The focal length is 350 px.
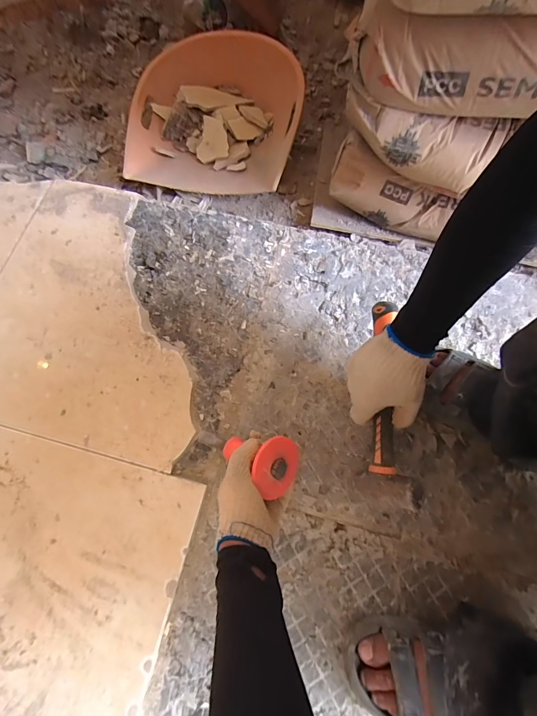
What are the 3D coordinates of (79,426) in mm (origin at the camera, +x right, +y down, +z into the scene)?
(-308, 113, 571)

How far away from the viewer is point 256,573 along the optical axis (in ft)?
1.088

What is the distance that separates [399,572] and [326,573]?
10.4cm

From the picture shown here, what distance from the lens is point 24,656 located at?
1.554 feet

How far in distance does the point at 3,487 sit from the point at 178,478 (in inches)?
10.88

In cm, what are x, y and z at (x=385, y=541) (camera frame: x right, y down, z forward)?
(17.1, 26.7, 50.9)

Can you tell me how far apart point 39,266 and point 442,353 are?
2.458 feet

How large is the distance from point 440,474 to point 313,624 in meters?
0.282

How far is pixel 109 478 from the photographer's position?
54.2cm

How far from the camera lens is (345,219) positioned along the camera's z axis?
0.759 metres

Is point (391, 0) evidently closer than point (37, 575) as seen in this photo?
Yes

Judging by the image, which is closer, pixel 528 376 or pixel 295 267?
pixel 528 376

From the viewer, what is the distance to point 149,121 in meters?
0.867

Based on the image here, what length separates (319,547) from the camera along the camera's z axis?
50.9cm

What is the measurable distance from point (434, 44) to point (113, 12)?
1210 millimetres

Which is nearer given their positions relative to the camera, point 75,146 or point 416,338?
point 416,338

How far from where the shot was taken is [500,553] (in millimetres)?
504

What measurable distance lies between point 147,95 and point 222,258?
0.540m

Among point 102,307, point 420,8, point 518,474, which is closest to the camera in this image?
point 420,8

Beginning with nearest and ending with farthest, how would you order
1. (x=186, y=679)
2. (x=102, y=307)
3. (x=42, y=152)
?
(x=186, y=679), (x=102, y=307), (x=42, y=152)

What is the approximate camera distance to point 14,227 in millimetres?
711

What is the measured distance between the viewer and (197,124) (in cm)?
89.2

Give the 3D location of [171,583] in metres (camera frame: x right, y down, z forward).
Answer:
(-0.137, 0.318, 0.494)
